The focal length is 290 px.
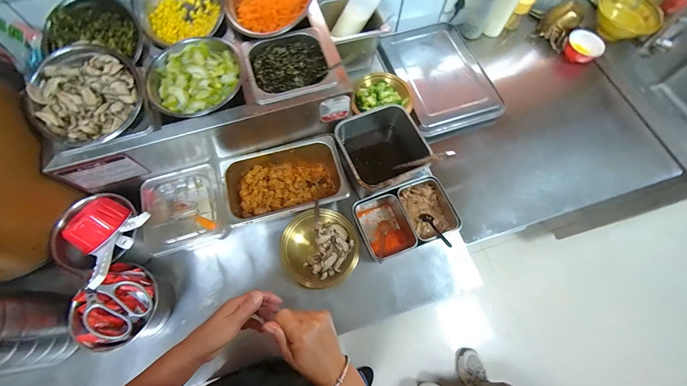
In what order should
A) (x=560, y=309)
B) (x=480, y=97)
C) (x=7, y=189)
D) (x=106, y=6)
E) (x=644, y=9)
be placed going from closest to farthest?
(x=7, y=189) < (x=106, y=6) < (x=480, y=97) < (x=644, y=9) < (x=560, y=309)

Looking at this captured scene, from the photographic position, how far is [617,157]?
89.6 cm

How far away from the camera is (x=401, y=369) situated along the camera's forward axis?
1286 millimetres

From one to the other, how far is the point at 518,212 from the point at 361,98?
517mm

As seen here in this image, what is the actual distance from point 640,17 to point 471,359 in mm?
1346

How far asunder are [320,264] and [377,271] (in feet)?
0.47

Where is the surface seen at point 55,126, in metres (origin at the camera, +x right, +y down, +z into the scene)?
(-0.501, -0.116, 0.507)

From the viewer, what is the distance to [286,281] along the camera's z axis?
0.65 metres

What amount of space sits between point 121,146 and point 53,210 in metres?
0.19

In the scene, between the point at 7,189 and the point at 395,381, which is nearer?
the point at 7,189

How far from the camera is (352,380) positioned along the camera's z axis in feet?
1.24

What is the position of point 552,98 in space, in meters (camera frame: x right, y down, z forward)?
(0.722, -0.326, 1.009)

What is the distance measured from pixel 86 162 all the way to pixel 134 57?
233mm

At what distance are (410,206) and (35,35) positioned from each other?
2.809ft

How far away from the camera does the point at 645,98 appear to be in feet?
2.88

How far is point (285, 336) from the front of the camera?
36.9cm

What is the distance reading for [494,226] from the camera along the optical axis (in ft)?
2.45

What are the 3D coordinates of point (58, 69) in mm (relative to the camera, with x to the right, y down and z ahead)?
(-508, -220, 519)

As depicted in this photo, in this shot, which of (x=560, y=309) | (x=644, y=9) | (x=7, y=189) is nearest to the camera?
(x=7, y=189)

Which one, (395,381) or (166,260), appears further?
(395,381)

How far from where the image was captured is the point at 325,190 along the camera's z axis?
27.62 inches

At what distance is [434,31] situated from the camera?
955mm
